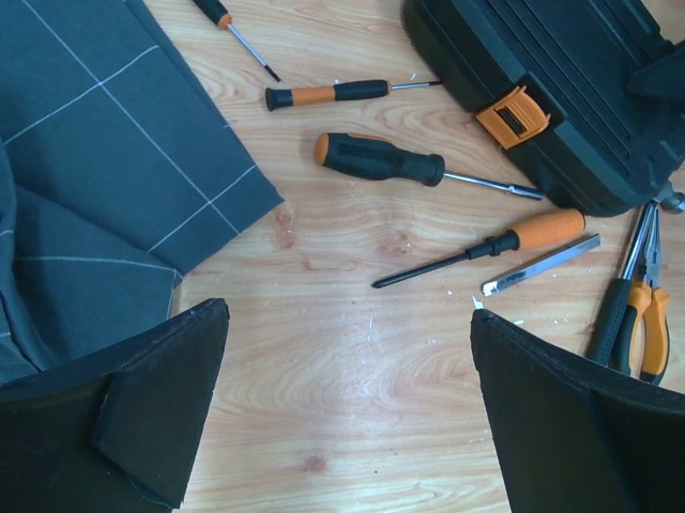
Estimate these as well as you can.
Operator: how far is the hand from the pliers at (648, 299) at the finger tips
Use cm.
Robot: Looks like 34.4 cm.
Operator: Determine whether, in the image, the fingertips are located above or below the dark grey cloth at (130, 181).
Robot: In the image, the fingertips are below the dark grey cloth at (130, 181).
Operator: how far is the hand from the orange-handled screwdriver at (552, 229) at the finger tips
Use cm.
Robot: Looks like 25.2 cm.
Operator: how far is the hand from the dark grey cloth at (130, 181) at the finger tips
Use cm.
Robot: Looks like 18.8 cm.
